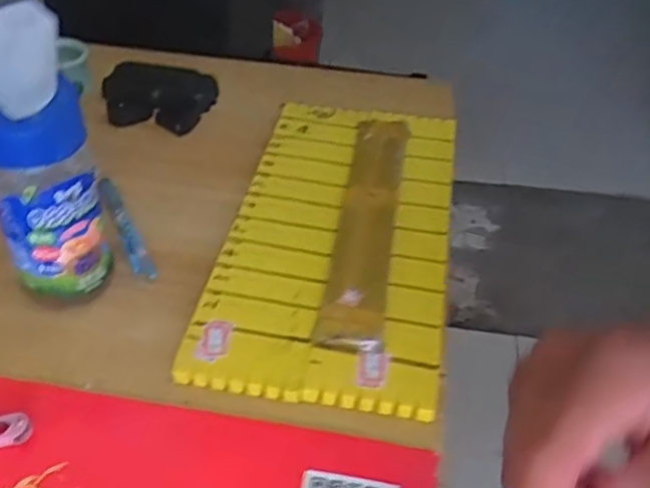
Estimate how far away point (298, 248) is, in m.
0.501
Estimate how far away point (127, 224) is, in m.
0.509
